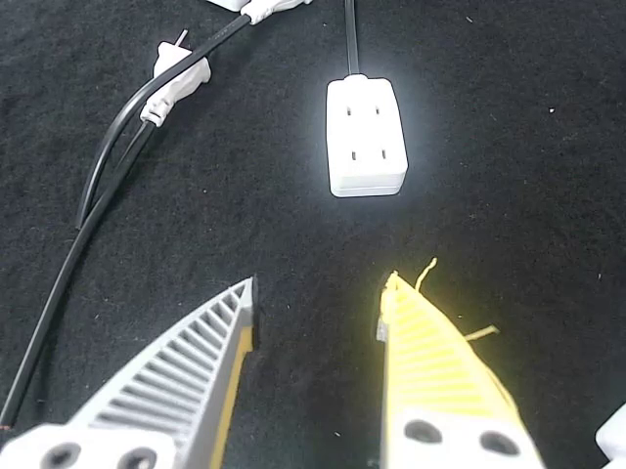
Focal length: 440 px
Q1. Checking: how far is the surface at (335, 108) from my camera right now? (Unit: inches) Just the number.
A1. 7.2

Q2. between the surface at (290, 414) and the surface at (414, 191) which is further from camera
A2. surface at (414, 191)

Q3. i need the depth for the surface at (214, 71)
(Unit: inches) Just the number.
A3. 8.6

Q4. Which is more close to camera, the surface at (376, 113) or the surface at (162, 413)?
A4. surface at (162, 413)

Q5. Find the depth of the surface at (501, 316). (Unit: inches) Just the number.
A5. 6.8

